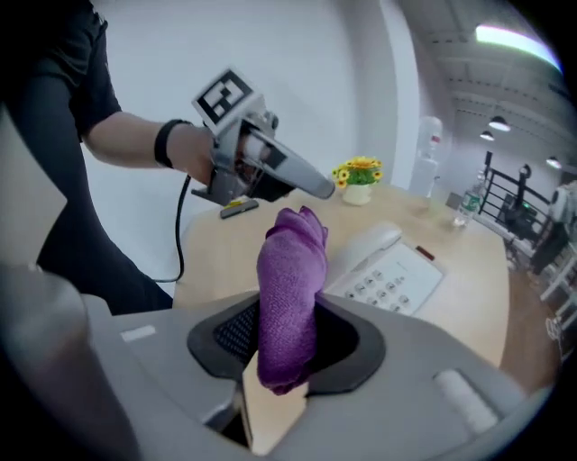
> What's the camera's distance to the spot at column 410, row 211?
About 41.6 cm.
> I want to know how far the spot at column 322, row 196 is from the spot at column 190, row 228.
About 60.9 cm.
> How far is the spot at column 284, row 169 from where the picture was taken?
About 13.1 cm.
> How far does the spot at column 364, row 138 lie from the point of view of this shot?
About 91.4 cm.
